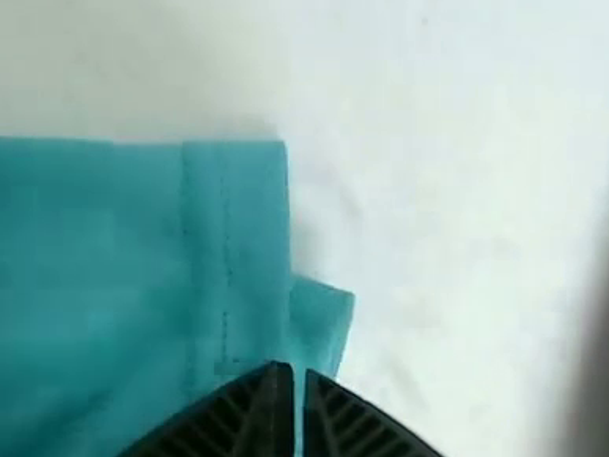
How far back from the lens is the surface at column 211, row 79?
Approx. 0.139 m

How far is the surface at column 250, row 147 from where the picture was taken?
Approx. 0.142 m

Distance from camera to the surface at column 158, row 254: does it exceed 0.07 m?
Yes

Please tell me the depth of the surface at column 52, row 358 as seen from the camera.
Approx. 0.147 m

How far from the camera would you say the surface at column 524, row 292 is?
Approx. 0.146 m

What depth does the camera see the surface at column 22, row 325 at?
Approx. 0.146 m

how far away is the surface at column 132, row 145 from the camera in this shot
Approx. 0.143 m

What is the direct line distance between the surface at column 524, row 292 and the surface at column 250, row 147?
Approx. 0.064 m

